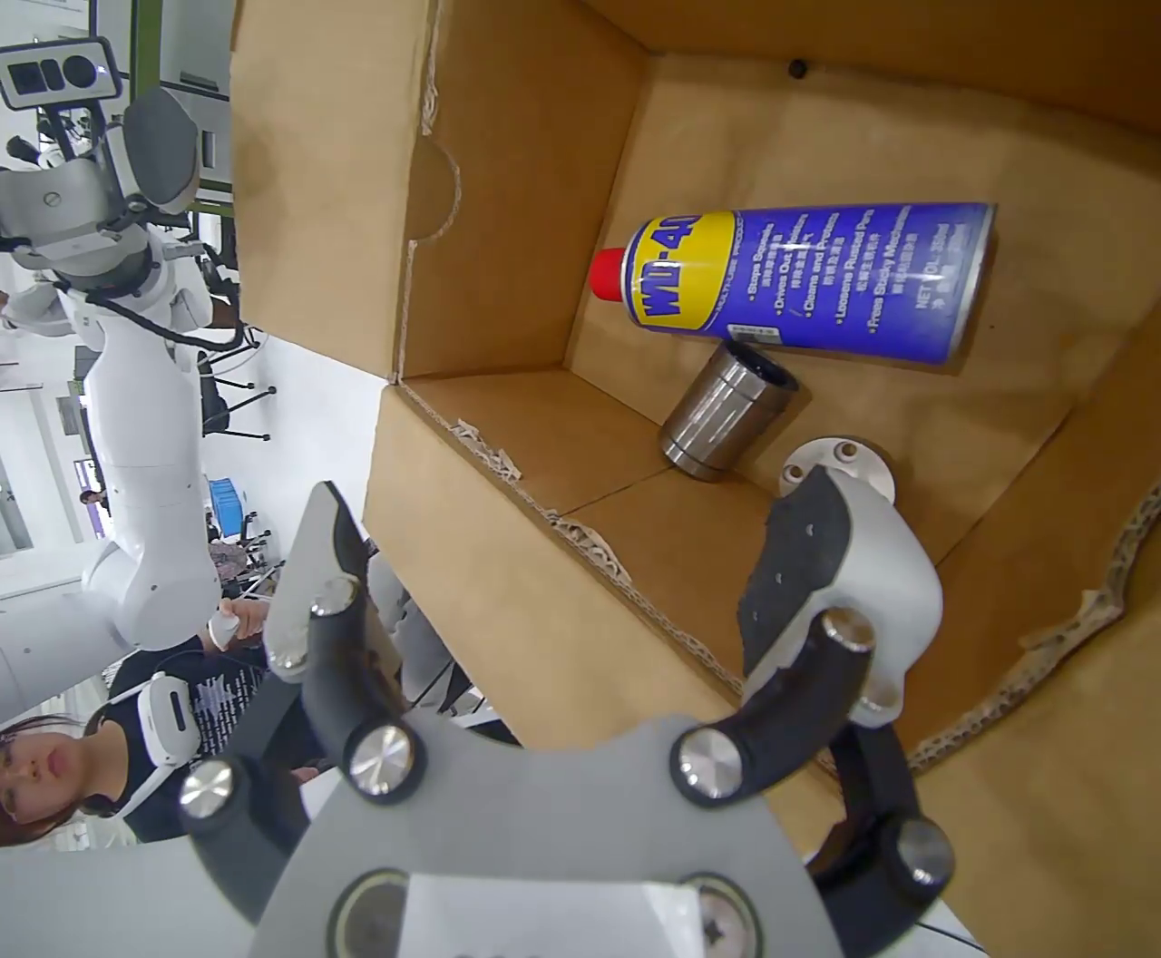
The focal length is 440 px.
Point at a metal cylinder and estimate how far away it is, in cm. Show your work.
Position in the image: (726, 409)
Edge pixels: (689, 388), (757, 437)
Size in pixels = sqrt((757 - 689)^2 + (437 - 388)^2) = 84 px
Real size ≈ 4.8 cm
Depth = focal length * real size / size in pixels = 440 * 4.8 / 84 = 25.1 cm
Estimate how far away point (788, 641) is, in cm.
7.5
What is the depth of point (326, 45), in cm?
19.7
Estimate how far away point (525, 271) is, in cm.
29.4
